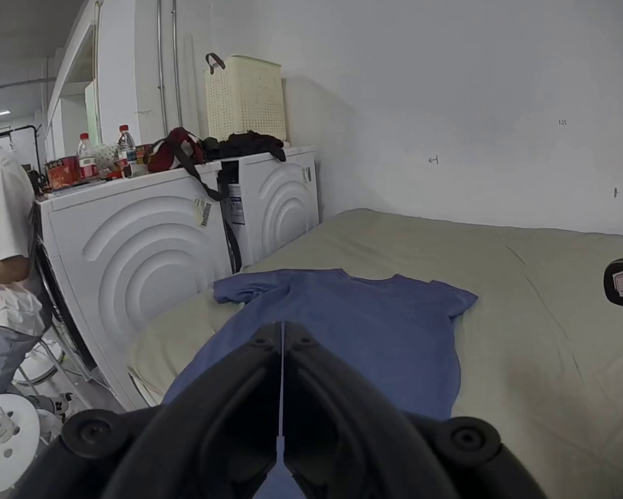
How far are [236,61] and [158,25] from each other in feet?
2.761

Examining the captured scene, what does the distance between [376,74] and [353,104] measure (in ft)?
0.642

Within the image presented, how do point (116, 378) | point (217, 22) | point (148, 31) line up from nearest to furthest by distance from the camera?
1. point (116, 378)
2. point (148, 31)
3. point (217, 22)

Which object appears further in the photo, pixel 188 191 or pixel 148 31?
pixel 148 31

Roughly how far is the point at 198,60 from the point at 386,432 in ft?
6.858

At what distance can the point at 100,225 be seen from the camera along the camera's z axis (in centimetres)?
51.0

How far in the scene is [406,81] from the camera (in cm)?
105.1

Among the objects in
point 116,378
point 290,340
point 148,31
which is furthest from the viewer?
point 148,31

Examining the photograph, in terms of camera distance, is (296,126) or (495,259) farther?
(296,126)

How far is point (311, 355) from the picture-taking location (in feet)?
0.292

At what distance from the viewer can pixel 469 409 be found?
0.324 meters

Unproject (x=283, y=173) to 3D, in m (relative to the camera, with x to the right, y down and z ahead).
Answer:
(-0.119, -0.322, 1.100)

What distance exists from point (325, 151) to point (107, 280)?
122.2 centimetres

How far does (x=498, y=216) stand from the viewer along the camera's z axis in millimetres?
1061

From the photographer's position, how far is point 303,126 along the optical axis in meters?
1.416

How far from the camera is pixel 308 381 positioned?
0.079m

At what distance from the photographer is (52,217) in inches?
15.67

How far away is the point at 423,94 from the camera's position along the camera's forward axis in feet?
3.400

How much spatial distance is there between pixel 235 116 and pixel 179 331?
0.967 m

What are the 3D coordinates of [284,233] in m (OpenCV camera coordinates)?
(-0.117, -0.070, 1.181)

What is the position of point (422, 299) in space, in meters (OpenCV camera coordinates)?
(0.257, 0.121, 0.593)

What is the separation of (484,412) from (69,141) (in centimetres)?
502.9

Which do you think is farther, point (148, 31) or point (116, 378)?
point (148, 31)
